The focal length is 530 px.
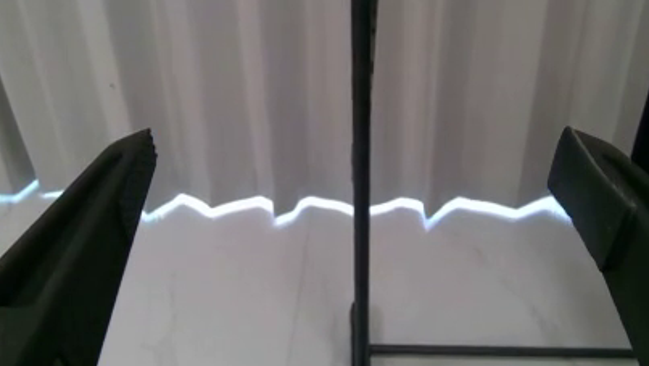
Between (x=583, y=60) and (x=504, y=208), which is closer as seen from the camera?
(x=583, y=60)

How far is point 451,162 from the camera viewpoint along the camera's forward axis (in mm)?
1452

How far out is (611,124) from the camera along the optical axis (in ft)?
4.32

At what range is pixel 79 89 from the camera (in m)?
1.45

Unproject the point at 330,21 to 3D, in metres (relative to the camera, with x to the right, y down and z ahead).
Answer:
(0.016, -0.395, 1.267)

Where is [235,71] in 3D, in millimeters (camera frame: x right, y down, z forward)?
(-236, -296, 1377)

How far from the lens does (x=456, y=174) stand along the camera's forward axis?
147.8 centimetres

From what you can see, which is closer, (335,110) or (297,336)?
(297,336)

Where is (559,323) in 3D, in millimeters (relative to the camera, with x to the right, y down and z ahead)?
(506, 301, 1144)

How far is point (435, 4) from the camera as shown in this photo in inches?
47.64

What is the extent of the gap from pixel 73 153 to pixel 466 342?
1.23 metres

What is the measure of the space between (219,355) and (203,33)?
2.520 ft

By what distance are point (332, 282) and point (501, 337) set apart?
1.276ft

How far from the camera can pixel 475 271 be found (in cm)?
127.8

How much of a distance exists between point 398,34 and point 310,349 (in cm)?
75.7

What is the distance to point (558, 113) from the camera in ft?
4.37

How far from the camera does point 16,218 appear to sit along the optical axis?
1.48 meters

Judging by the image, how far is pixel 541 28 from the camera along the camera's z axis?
1212mm

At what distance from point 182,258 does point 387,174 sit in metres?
0.60

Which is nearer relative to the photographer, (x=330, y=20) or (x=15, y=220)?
(x=330, y=20)

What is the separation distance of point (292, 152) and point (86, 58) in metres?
0.62
